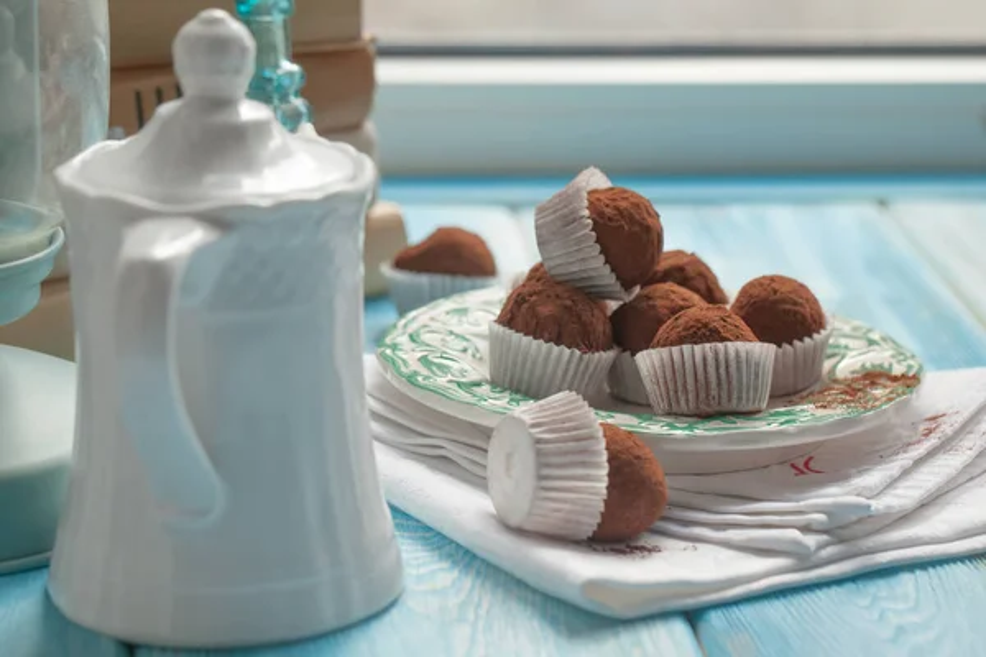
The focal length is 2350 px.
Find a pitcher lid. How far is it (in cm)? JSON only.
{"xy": [214, 135], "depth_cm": 64.0}
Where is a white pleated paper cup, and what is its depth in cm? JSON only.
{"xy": [709, 378], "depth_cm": 76.7}
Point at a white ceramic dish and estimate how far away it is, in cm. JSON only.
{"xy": [694, 445], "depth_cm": 74.8}
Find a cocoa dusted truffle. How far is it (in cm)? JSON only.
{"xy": [572, 473], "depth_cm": 70.3}
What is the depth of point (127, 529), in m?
0.652
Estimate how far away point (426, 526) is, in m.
0.755
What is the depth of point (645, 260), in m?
0.811
